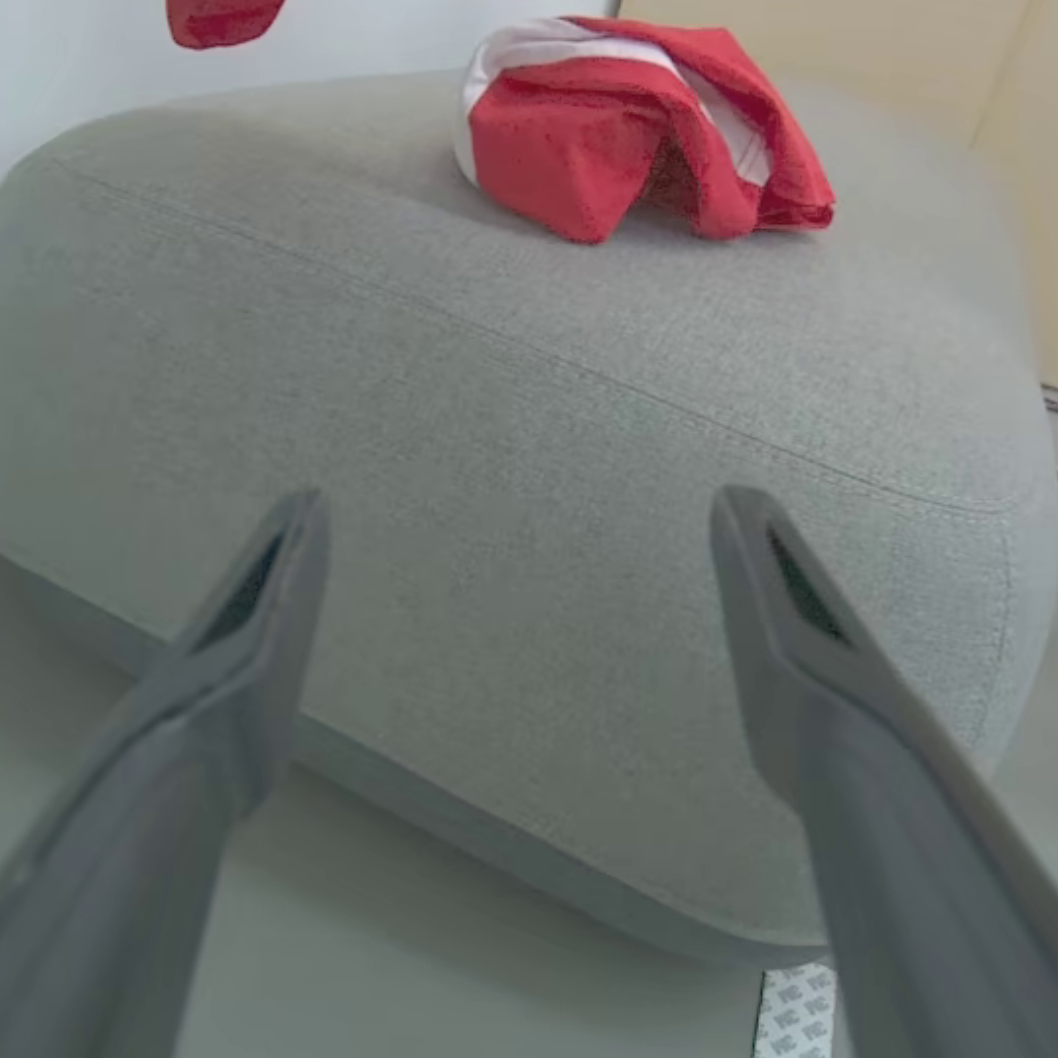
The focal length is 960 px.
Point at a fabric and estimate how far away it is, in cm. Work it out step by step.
Position in the image: (595, 97)
Edges: (456, 131), (800, 131)
Apparent size = 800 - 456 = 344 px
Physical size ≈ 16.3 cm
Depth = focal length * physical size / apparent size = 960 * 16.3 / 344 = 45.5 cm
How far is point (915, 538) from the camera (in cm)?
36.8
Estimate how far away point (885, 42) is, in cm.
122.0
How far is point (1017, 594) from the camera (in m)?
0.375
